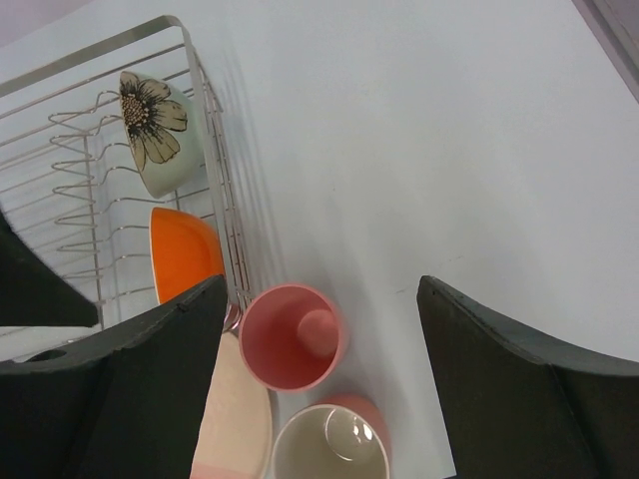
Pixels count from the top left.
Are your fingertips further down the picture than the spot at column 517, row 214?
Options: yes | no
yes
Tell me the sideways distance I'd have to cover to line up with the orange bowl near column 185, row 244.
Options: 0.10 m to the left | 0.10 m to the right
0.10 m to the left
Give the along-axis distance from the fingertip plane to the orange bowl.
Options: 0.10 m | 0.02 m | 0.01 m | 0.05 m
0.10 m
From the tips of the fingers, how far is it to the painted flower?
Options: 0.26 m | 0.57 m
0.26 m
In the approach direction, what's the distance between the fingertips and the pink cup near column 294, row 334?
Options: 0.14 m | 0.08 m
0.08 m
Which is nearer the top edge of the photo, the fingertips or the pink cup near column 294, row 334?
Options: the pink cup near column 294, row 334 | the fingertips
the fingertips
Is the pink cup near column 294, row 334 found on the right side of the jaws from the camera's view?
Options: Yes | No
No
